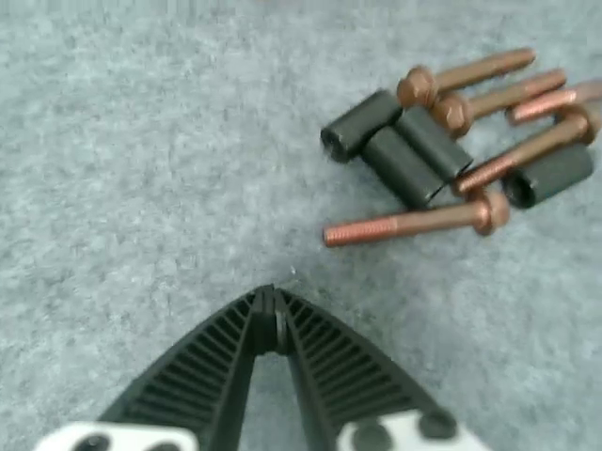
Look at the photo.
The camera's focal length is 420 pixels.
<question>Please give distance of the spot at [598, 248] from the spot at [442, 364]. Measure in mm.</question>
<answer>89mm</answer>
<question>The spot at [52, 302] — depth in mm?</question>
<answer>161mm</answer>
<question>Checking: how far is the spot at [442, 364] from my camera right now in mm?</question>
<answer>163mm</answer>
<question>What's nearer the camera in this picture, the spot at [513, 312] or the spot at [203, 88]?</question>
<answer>the spot at [513, 312]</answer>
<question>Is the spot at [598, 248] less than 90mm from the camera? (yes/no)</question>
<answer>no</answer>
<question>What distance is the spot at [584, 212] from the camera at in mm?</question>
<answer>189mm</answer>
